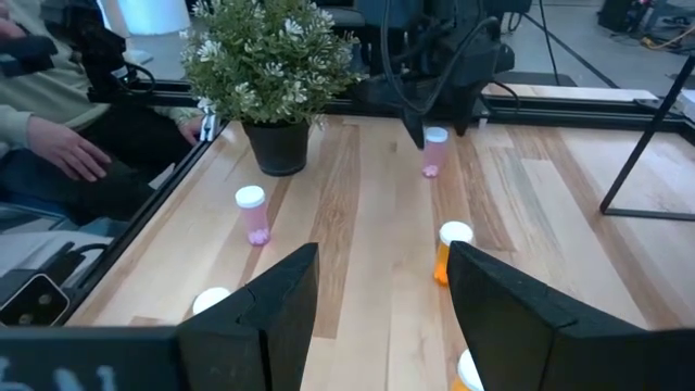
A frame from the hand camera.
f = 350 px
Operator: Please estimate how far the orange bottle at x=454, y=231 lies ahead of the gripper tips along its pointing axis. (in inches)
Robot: 6.8 inches
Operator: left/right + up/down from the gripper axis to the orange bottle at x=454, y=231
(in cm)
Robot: 7.4 centimeters right; 7.6 centimeters down
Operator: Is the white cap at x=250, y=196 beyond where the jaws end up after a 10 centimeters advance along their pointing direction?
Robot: yep
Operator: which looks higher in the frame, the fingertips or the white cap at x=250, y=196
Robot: the white cap at x=250, y=196
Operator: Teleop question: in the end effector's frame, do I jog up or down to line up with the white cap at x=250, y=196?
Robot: down
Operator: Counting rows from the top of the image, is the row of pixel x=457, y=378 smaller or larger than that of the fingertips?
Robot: larger
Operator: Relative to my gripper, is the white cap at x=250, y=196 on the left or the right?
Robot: left
